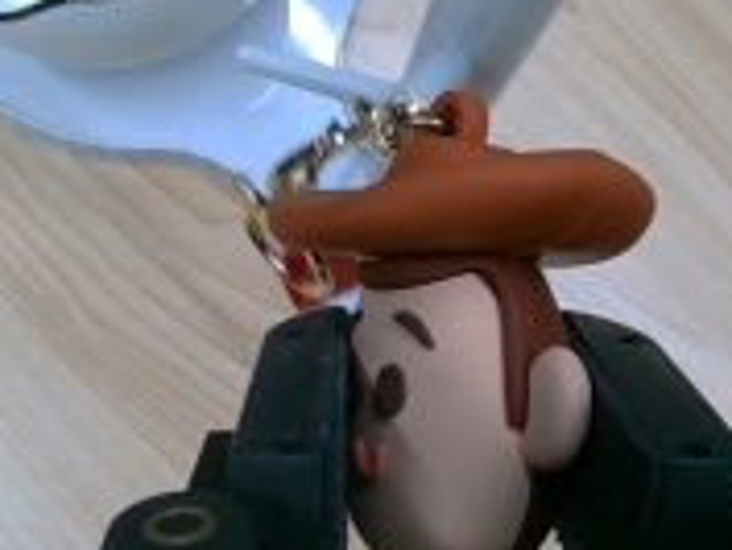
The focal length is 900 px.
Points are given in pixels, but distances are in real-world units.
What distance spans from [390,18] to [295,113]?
2.42 inches

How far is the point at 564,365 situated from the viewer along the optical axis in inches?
3.59

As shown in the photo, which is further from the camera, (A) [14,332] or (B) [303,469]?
(A) [14,332]

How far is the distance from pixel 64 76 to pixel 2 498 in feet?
0.498

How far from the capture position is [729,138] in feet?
1.232

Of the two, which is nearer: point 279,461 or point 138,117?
point 279,461

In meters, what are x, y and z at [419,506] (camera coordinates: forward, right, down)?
(0.092, 0.006, 0.024)

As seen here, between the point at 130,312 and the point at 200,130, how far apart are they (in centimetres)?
7.1

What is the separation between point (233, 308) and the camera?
336 millimetres

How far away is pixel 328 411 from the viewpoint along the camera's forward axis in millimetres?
84

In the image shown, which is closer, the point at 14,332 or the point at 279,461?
the point at 279,461

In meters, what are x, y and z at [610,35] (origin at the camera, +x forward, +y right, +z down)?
(0.376, 0.100, -0.098)

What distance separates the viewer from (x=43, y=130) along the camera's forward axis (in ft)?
1.071

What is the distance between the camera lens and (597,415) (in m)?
0.089

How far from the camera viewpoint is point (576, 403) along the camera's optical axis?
9.0 centimetres

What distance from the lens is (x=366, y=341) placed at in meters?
0.102

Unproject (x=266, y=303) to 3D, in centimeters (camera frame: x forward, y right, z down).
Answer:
(33.9, -3.7, 1.1)

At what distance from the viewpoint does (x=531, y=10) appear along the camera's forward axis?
0.144m

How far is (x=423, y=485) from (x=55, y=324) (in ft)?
0.865

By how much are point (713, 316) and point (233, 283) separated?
7.53 inches
